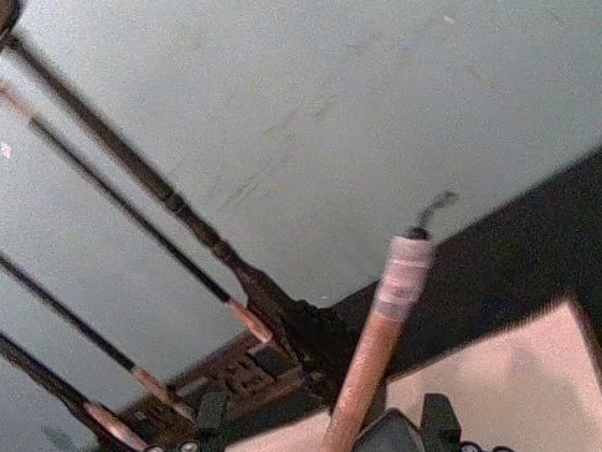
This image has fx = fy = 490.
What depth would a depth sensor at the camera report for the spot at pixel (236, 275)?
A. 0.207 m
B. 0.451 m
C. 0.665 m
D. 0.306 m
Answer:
D
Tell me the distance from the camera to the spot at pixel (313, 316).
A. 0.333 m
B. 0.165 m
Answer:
A
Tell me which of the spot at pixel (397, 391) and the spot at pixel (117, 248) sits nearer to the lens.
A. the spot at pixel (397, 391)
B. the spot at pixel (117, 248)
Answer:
A
